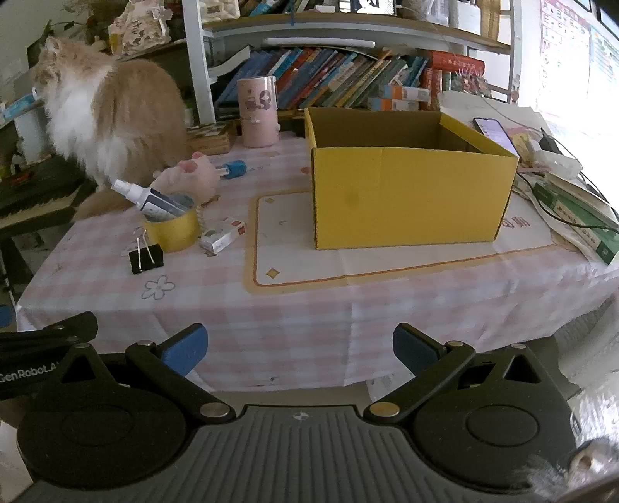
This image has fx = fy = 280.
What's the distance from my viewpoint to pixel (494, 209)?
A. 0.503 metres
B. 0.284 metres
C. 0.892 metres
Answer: B.
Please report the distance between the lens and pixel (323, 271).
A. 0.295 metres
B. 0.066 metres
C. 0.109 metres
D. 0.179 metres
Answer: A.
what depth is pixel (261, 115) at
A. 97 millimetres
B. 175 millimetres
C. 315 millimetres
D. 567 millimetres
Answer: D.
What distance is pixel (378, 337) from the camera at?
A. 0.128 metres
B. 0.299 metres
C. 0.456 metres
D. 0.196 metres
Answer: B.
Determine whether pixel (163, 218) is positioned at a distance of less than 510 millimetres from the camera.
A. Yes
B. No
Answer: A.
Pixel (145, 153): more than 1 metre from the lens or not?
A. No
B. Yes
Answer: A.
